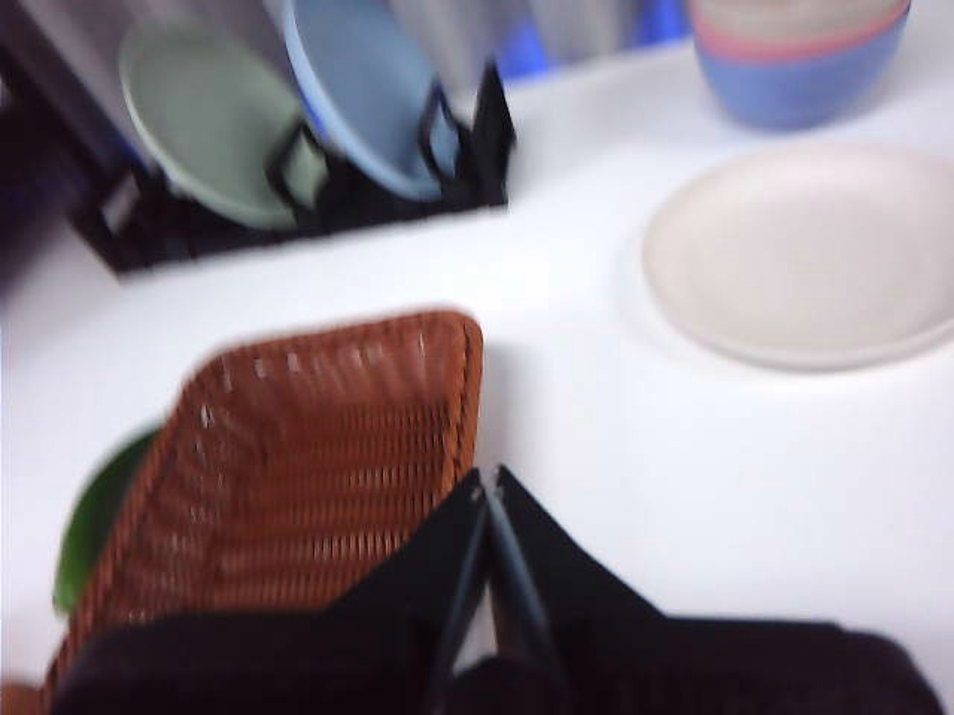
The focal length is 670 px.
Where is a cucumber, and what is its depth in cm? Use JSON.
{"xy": [91, 523], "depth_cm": 37.7}
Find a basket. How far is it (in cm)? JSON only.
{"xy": [298, 475], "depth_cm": 42.1}
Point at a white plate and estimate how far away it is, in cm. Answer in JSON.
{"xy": [805, 253], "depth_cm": 43.6}
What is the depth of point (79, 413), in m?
0.547
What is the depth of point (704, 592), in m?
0.319
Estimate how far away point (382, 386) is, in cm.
44.0
